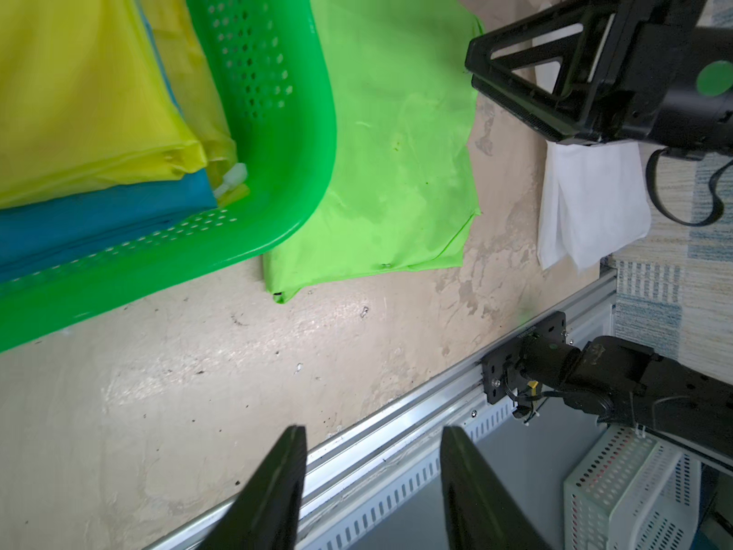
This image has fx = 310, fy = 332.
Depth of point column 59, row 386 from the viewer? about 209 mm
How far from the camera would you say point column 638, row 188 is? about 459 mm
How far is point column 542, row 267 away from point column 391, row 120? about 331 mm
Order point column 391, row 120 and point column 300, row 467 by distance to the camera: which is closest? point column 300, row 467
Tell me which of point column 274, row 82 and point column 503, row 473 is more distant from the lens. point column 503, row 473
